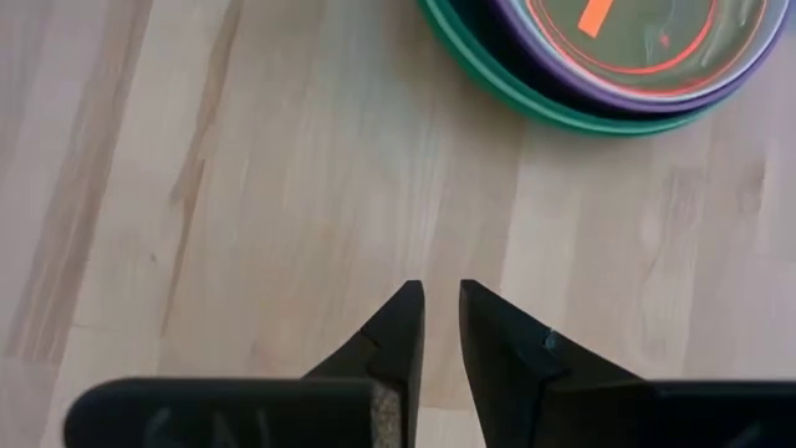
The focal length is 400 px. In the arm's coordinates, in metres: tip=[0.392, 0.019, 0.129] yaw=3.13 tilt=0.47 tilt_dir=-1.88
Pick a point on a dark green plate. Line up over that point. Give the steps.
Dark green plate: pixel (535, 105)
Going straight down, the gripper lands at: (384, 278)
Error right in the image ≈ 0.074 m
Error up in the image ≈ 0.093 m
Image right, in the arm's axes = (cos(yaw), sin(yaw)) = (cos(3.13), sin(3.13)) = (-1.000, 0.012)
Image up, in the arm's axes = (-sin(yaw), cos(yaw)) = (-0.012, -1.000)
Move = error right × image right + error up × image up = 0.074 × (-1.000, 0.012) + 0.093 × (-0.012, -1.000) = (-0.075, -0.092) m
Goal = tip + move = (0.392, 0.019) + (-0.075, -0.092) = (0.317, -0.073) m
Length of the move = √((-0.075)² + (-0.092)²) = 0.119 m
Already lined up (within 0.02 m)? 0.119 ≥ 0.02, so no
